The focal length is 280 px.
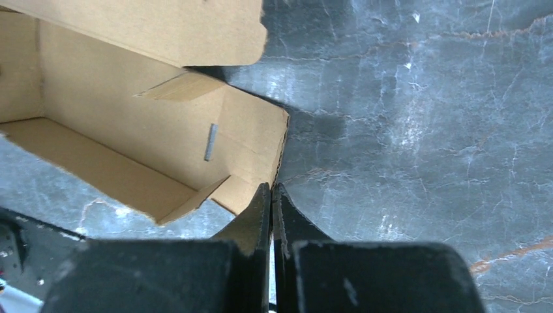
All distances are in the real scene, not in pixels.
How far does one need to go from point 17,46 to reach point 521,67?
1.107ft

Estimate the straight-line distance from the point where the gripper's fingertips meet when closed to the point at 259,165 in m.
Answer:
0.052

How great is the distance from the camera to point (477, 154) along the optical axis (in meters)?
0.153

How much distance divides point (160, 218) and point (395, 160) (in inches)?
6.06

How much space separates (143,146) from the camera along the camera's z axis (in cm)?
22.9

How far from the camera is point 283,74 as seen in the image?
177 millimetres

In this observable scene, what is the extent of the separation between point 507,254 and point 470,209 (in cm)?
3.4

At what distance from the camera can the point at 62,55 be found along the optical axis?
9.10 inches

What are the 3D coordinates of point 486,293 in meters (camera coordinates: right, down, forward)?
(0.130, 0.083, 0.172)

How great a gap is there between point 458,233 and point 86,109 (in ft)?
0.963

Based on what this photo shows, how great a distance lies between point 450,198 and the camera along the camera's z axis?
16.4 cm

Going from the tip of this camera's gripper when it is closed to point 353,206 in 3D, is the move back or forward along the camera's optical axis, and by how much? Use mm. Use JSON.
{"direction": "forward", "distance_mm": 36}

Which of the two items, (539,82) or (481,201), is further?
(481,201)

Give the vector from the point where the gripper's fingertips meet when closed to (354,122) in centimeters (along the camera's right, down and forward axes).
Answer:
(5.0, -3.8, 2.1)

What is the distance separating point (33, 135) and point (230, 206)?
6.70 inches

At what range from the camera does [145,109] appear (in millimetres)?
220

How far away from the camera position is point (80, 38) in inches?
8.67

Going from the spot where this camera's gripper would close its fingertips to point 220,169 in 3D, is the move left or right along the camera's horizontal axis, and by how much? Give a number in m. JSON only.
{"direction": "left", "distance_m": 0.040}

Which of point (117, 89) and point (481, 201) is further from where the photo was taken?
point (117, 89)

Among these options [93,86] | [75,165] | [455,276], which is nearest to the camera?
[455,276]

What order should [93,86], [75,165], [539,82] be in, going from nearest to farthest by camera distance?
[539,82] < [75,165] < [93,86]

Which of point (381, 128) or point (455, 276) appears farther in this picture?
point (381, 128)

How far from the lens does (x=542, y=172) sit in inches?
5.74

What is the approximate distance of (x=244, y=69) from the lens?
185 mm

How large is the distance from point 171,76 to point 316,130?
11.2cm

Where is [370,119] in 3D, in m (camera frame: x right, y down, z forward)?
(0.057, -0.023, 0.167)

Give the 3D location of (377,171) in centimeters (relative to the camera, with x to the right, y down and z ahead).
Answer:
(6.3, 0.8, 17.4)
